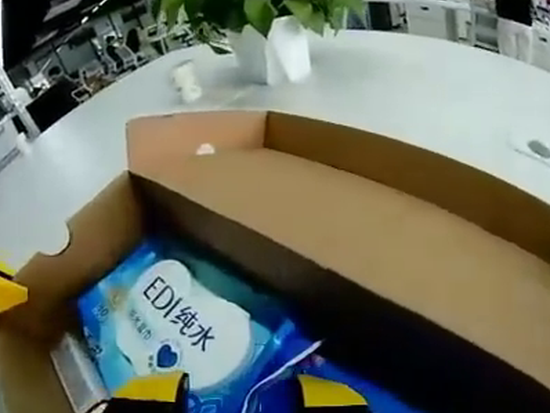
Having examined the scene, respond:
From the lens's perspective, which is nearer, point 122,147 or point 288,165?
point 288,165

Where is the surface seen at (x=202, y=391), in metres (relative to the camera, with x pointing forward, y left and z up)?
(0.119, 0.034, -0.090)

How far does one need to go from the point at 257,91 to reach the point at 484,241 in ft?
1.490

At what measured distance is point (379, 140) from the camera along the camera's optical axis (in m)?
0.226

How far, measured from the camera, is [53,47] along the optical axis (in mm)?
3976

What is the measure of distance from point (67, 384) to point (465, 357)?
0.222 meters

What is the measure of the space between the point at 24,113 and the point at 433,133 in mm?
2055

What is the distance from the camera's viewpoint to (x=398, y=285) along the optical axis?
0.310ft

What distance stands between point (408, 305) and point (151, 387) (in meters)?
0.090

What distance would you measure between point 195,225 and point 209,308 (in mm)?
48

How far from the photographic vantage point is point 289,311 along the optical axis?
0.134m

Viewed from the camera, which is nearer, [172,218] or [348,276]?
[348,276]

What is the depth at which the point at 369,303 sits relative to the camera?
0.308 feet

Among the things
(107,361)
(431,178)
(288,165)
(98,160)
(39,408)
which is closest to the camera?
(39,408)

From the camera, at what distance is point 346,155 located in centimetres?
24.9

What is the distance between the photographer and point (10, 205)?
1.602 ft

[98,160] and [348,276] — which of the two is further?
[98,160]

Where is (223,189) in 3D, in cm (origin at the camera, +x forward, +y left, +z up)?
(16.3, 2.9, 1.0)

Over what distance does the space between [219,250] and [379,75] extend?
0.476 m

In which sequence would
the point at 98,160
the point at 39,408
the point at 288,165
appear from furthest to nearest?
the point at 98,160 > the point at 288,165 > the point at 39,408

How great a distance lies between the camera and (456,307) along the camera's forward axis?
0.086 meters

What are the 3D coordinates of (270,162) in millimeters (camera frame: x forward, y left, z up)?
(243, 4, 37)

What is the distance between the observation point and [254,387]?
10.5 cm
